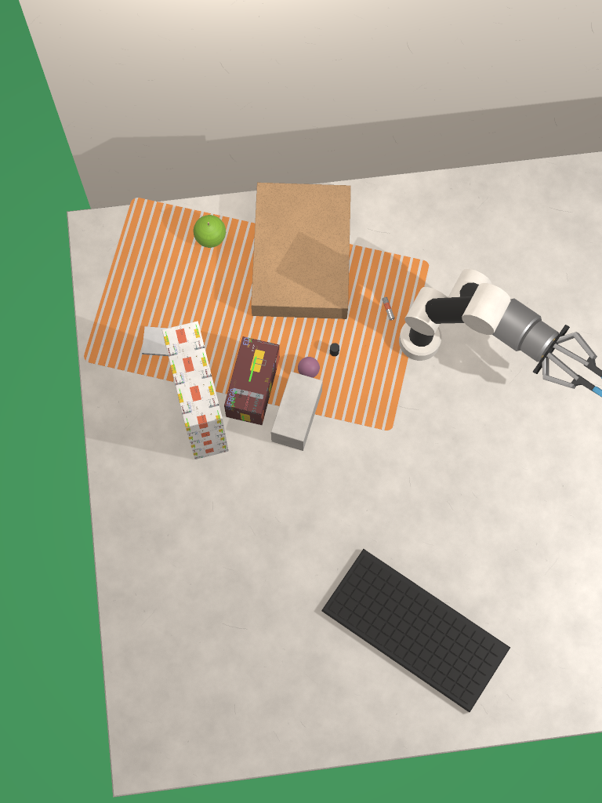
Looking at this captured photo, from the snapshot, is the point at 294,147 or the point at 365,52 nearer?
the point at 365,52

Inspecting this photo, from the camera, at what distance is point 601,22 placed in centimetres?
247.7

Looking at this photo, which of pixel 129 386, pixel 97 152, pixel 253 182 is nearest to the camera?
pixel 129 386

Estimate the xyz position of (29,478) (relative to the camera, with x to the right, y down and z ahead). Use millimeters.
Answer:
(-668, 190, 3108)

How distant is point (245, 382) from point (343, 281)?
10.52 inches

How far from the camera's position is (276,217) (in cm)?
234.7

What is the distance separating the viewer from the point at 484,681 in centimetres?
213.6

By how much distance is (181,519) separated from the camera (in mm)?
2231

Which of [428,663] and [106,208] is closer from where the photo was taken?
[428,663]

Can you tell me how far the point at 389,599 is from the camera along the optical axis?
217.3 centimetres

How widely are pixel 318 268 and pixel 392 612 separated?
636 millimetres

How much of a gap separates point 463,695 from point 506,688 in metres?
0.08

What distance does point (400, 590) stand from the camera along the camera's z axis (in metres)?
2.18

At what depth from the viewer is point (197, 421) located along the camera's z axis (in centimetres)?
206.9

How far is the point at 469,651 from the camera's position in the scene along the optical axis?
215.1 centimetres

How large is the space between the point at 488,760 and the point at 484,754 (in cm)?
1.6

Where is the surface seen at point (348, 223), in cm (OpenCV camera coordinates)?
(8.8, -32.9, 234.4)
